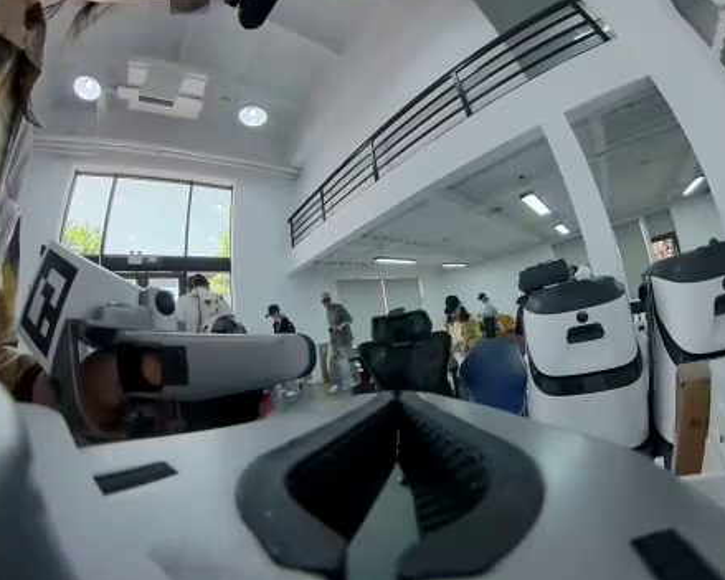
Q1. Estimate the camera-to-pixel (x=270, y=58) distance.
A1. 3.31 m

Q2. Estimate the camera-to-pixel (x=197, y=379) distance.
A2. 0.12 m

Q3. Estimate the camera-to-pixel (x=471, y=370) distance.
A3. 1.46 m

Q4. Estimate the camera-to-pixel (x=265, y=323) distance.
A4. 4.98 m

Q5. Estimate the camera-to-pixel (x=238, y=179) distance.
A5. 5.08 m

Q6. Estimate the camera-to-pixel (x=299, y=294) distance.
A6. 5.44 m

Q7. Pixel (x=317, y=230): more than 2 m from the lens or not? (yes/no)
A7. yes

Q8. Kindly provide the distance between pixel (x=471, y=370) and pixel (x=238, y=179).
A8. 5.82 m

